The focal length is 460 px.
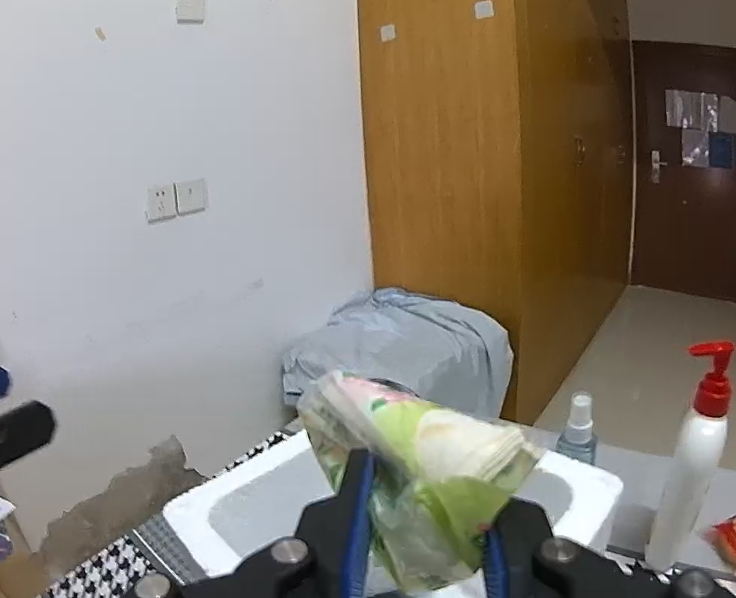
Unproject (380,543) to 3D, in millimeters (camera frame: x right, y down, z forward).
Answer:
(2, 65, 111)

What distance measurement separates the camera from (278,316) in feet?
4.689

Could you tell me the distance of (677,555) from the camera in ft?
0.888

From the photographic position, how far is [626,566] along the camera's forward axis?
0.294 metres

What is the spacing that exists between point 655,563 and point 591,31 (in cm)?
240.6

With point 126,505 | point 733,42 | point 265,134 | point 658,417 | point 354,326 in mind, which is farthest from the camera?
point 733,42

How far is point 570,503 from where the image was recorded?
19.4cm

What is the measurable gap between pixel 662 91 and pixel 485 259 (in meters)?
2.762

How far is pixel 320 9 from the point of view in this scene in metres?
1.336

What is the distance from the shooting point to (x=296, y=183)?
4.626 ft

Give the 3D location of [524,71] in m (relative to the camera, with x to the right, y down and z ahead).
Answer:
(0.453, -0.708, 1.226)

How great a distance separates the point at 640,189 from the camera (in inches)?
123.52

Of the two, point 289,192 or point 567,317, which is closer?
point 289,192

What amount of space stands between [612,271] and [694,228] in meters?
1.028

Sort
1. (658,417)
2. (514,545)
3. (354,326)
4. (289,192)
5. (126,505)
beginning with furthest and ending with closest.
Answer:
1. (658,417)
2. (354,326)
3. (289,192)
4. (126,505)
5. (514,545)

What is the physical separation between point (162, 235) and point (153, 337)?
25.8cm

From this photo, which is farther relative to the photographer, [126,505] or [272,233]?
[272,233]

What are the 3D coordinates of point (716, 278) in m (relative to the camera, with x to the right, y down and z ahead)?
(2.723, -0.232, 2.879)

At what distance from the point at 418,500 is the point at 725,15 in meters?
4.094

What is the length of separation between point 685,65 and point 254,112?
329.7 centimetres

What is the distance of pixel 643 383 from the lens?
6.358 ft

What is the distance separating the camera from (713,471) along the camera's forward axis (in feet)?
0.805

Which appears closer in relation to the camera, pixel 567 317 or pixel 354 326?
pixel 354 326
